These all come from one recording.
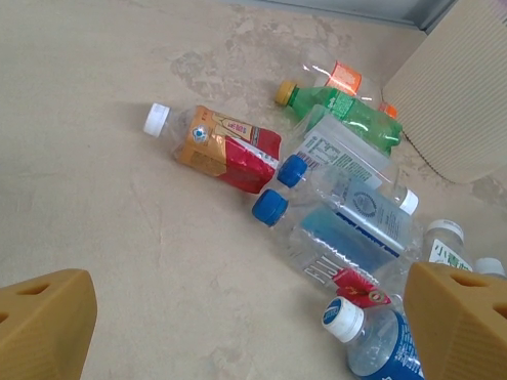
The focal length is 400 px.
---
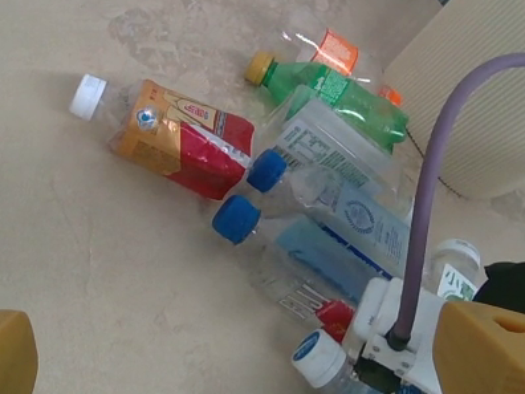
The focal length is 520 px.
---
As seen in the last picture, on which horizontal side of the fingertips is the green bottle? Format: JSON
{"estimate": "right"}
